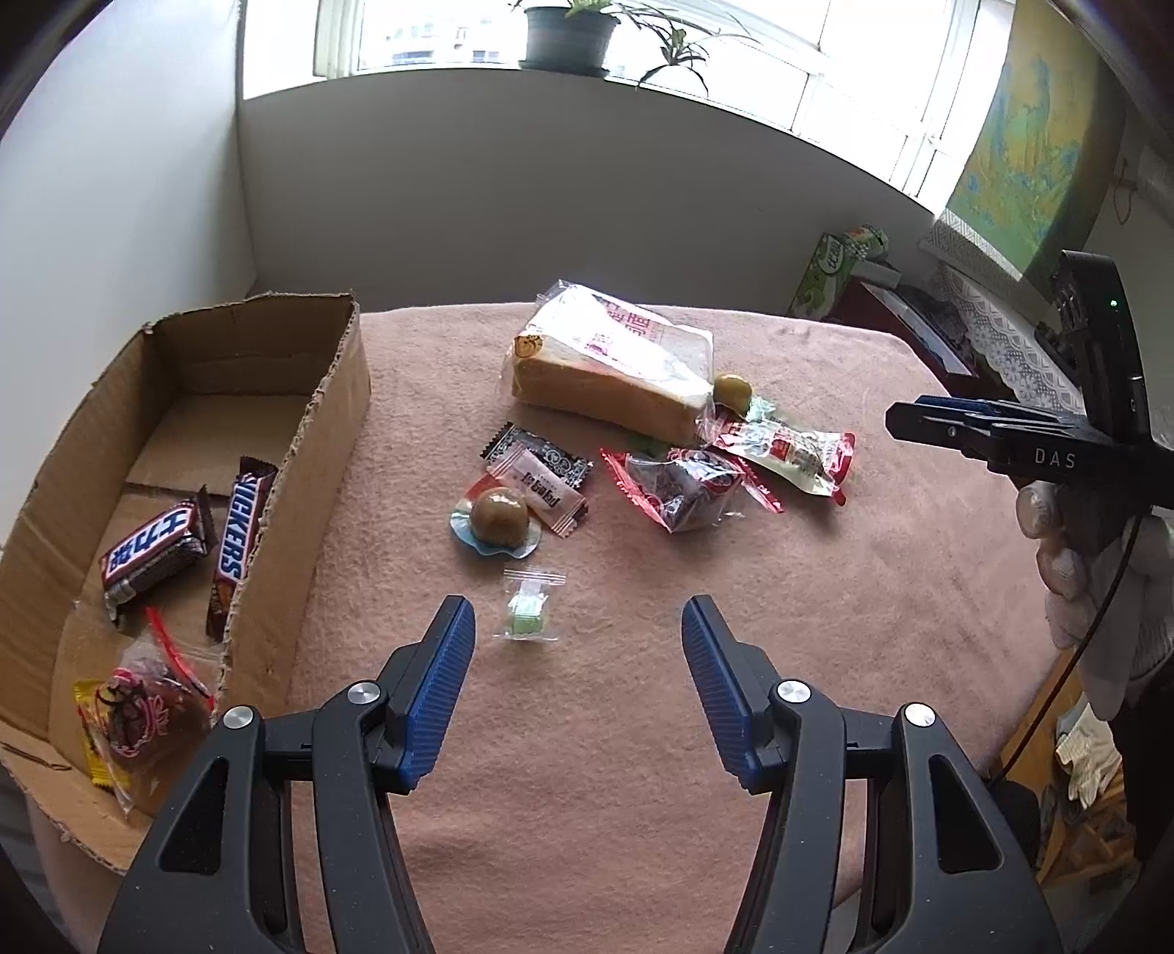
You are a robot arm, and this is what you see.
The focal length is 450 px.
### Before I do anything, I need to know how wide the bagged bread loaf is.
About 10.8 cm

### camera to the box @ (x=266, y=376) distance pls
About 21.5 cm

